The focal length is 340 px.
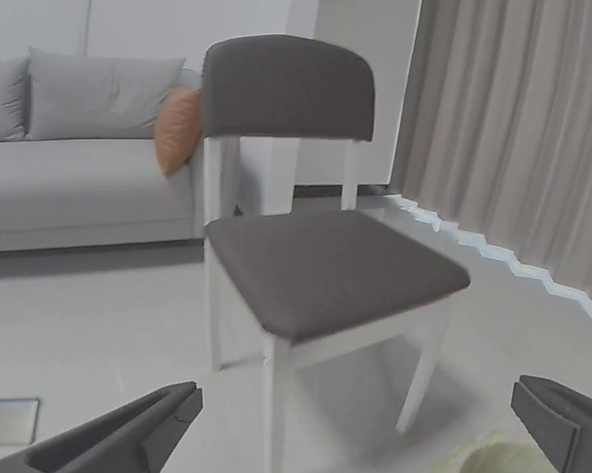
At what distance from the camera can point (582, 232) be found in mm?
1242

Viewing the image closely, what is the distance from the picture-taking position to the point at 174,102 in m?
1.09

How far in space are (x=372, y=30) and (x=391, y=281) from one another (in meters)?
2.07

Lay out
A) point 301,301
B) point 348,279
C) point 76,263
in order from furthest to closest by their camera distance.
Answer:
point 76,263 > point 348,279 > point 301,301

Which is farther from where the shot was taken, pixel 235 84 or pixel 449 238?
pixel 449 238

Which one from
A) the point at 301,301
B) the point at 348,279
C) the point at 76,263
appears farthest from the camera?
the point at 76,263

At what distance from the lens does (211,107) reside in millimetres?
604

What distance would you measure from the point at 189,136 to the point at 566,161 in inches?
64.51

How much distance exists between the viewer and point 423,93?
6.886 ft

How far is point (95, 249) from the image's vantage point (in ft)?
4.50

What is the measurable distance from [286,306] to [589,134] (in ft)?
5.43

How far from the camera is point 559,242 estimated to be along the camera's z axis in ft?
4.54

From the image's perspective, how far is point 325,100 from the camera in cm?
68.6

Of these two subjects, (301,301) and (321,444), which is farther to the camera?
(321,444)

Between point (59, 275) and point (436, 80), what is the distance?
2.30 metres

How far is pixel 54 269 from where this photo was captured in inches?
47.02

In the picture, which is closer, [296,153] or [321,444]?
[321,444]

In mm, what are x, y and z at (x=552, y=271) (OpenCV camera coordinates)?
(1259, 190, 1413)

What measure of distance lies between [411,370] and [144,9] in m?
1.99

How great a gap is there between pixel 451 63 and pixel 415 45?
1.325 feet

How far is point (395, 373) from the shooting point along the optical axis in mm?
901

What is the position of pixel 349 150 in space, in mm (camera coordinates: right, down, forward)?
(126, -208, 807)

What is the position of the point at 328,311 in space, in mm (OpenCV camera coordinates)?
(39, 93, 423)
